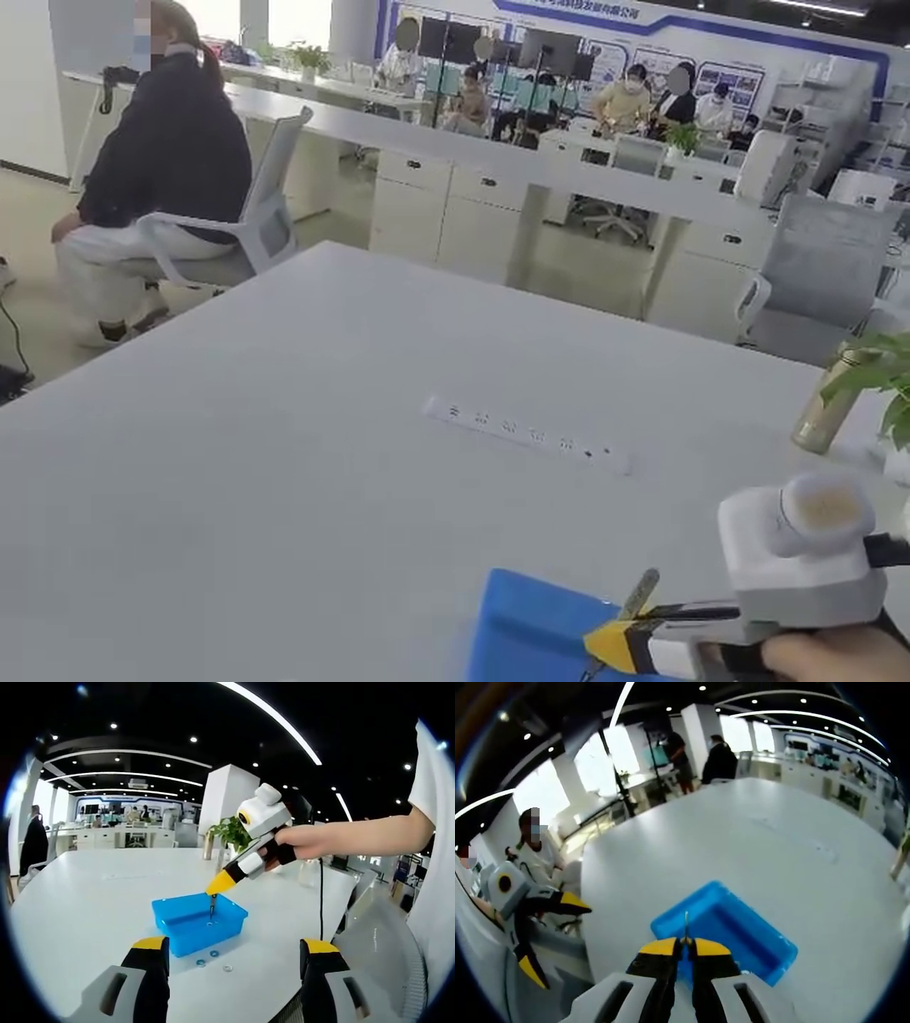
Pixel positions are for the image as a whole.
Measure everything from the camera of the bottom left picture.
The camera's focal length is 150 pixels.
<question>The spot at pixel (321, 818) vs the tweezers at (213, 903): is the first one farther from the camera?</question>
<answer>yes</answer>
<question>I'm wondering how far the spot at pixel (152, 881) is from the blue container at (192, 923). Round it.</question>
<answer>~27 cm</answer>
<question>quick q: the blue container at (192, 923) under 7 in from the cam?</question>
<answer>no</answer>
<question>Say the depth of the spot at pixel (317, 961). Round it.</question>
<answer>~7 cm</answer>
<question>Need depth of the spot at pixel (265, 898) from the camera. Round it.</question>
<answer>~51 cm</answer>
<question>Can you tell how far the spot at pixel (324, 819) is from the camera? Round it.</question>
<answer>~461 cm</answer>
